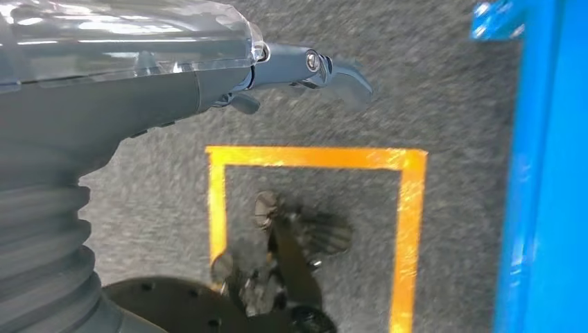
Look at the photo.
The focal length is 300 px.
Query: What distance separates the point at [447, 125] from the camera? I need it in cm.
Result: 23.9
Query: Is the camera closer to the point at [186, 213] than to the point at [441, 320]?
Result: no
Query: Please report the distance between the lens and the point at [180, 173]. I need it in cm.
Result: 31.3
Query: Depth to the grey floor located at [444, 91], please. I need it in cm.
Result: 23.5
Query: Depth estimate for the point at [467, 82], please. I need it in cm.
Result: 23.0
Query: How far into the scene is the point at [489, 137], counting from the camera? I need it in cm.
Result: 23.2
